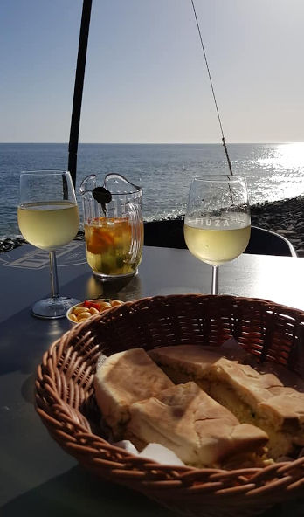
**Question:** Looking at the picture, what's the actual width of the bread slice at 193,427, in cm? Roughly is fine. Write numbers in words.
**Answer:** seven centimetres

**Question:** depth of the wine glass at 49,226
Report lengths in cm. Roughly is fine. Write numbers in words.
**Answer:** one hundred two centimetres

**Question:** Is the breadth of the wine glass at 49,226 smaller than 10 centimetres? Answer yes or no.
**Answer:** yes

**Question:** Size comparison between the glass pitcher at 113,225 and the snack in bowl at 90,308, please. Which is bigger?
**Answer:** the glass pitcher

